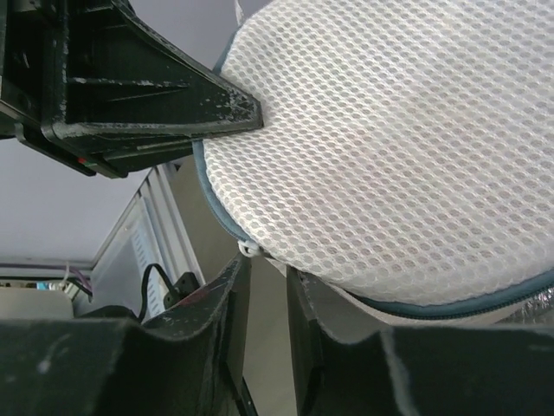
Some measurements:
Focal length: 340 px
Q1. I'd like to know the distance between the spot at [38, 50] and the spot at [327, 169]. (in centimeters) Return JSON.
A1. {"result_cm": 13.1}

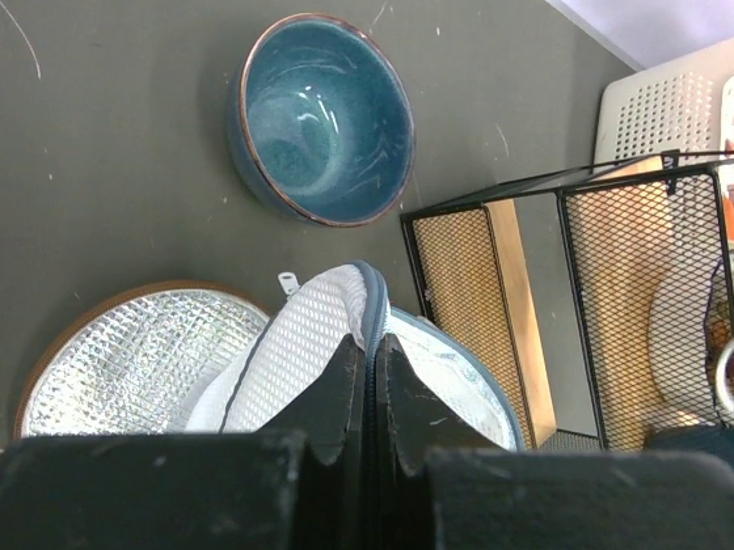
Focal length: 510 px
Q2. I'd like to know the distance between the spot at [203, 486] and the spot at [180, 322]. (in centimeters) Return JSON.
A2. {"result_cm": 29.3}

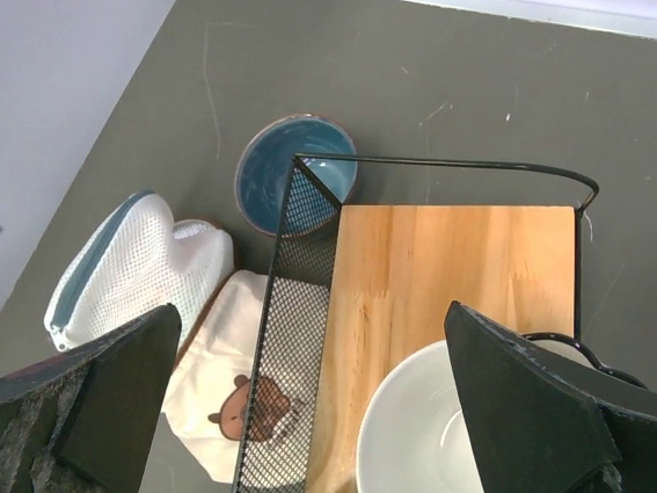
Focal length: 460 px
Q3. I'd like to know the distance between the spot at [247, 91] and the spot at [454, 273]. (in centimeters) Return JSON.
A3. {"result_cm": 44.4}

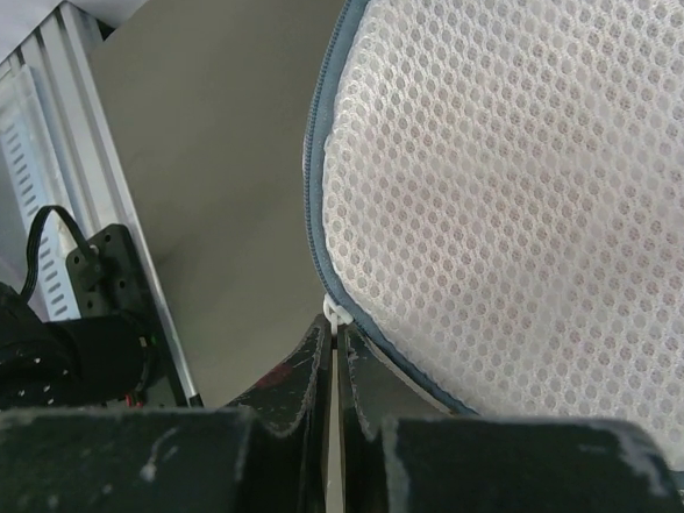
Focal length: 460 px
Q4. I'd like to know the distance between the spot at [29, 386] and the spot at [558, 207]. (in centimeters) Return JSON.
A4. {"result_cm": 27.1}

